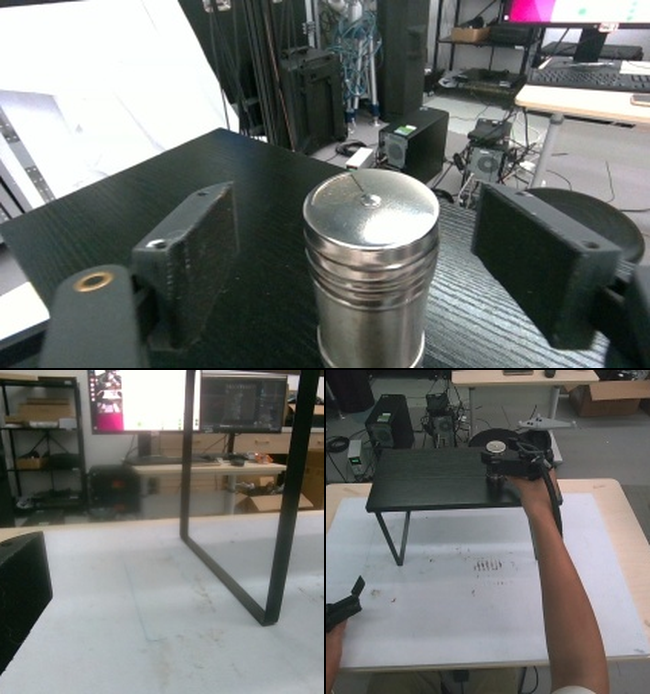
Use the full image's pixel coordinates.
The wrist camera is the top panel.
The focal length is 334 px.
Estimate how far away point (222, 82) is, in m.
1.939
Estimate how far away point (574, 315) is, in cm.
6.5
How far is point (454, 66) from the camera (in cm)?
303.0
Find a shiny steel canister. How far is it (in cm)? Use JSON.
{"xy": [370, 259], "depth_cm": 8.6}
